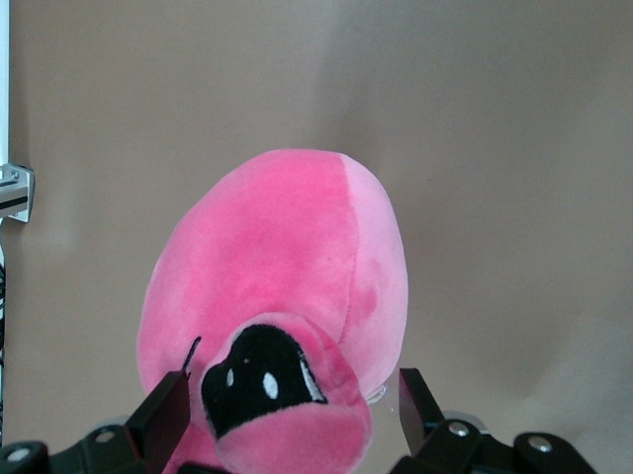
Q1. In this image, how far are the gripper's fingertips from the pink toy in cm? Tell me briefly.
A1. roughly 4.4 cm

